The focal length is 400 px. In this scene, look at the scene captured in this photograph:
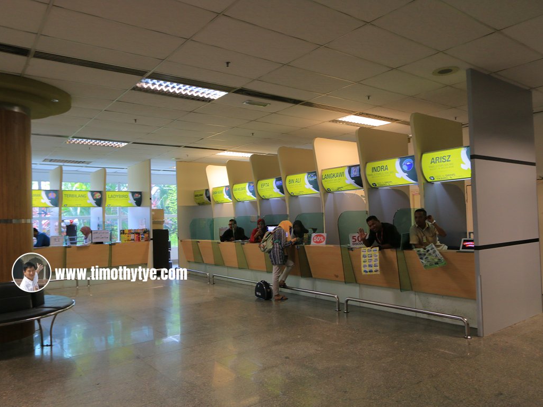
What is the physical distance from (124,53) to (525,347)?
5.59m

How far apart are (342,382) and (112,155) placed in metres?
9.38

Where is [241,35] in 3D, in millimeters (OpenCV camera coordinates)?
(-317, -1762, 4249)

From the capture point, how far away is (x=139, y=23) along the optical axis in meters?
3.91

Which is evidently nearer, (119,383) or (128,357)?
(119,383)

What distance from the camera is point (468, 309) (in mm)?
5286

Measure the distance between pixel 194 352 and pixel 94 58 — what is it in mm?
3587

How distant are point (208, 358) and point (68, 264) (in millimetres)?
6710

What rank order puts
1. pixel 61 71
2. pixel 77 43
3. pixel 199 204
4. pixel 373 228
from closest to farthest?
1. pixel 77 43
2. pixel 61 71
3. pixel 373 228
4. pixel 199 204

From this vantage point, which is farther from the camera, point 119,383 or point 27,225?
point 27,225

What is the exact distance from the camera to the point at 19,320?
177 inches

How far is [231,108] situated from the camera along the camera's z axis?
6.96 metres

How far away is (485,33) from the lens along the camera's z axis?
4.28 m

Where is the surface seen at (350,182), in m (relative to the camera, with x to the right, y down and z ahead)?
(1.37, -0.36, 7.00)

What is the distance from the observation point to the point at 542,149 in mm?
7367

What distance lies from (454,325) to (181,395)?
12.5 feet

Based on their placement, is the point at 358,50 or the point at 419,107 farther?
the point at 419,107

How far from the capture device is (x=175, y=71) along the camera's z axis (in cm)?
526

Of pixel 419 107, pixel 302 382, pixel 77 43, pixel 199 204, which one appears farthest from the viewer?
pixel 199 204

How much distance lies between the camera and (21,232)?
544 cm

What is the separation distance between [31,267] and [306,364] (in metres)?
3.43

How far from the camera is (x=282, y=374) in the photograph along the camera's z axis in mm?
3840

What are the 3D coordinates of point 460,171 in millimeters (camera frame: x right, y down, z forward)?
(2537, -426, 5422)
